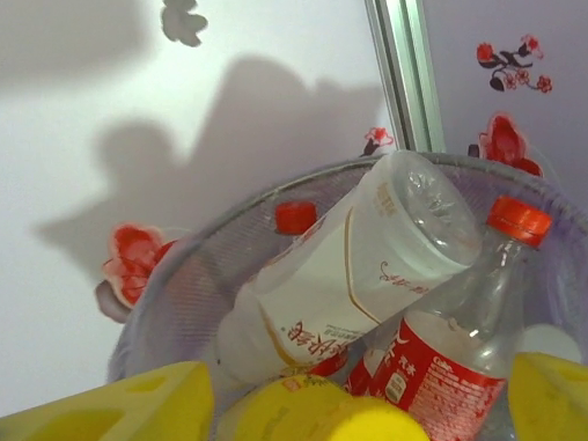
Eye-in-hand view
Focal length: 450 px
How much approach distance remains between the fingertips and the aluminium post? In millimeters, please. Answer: 344 mm
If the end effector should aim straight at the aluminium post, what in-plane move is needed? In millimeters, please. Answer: right 38 mm; up 36 mm
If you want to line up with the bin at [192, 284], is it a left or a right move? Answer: left
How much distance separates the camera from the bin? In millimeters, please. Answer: 285 mm
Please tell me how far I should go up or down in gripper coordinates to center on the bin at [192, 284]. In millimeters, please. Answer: down 94 mm
